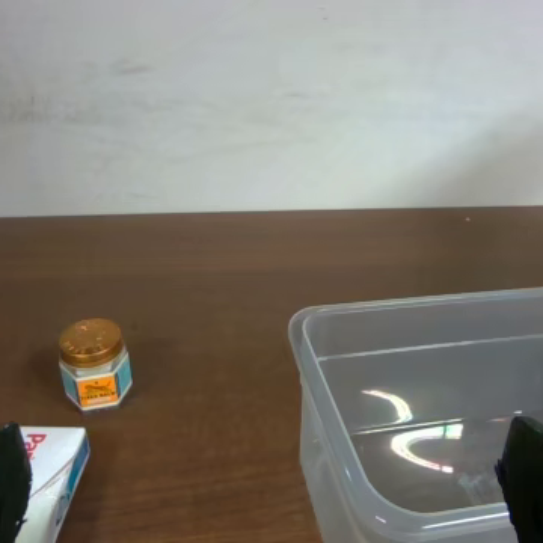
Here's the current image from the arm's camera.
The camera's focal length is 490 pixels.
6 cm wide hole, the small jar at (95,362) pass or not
Yep.
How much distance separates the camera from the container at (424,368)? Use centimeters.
That's 29.6 cm.
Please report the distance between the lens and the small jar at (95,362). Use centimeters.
Roughly 30.5 cm from the viewpoint.
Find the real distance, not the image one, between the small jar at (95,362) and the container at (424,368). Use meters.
It comes to 0.202 m.
